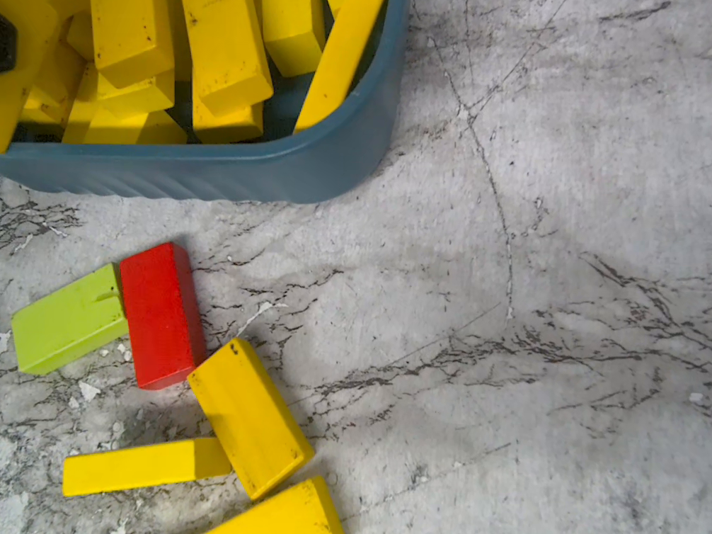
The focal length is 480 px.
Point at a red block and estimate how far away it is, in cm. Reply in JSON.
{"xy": [165, 327], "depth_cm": 21.9}
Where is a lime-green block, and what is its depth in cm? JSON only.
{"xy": [75, 321], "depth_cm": 23.0}
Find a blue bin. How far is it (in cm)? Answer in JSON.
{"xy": [292, 168], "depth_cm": 17.6}
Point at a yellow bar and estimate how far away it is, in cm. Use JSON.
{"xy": [287, 533], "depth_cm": 18.9}
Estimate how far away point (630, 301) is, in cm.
19.4
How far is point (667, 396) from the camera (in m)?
0.184
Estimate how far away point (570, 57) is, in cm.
22.2
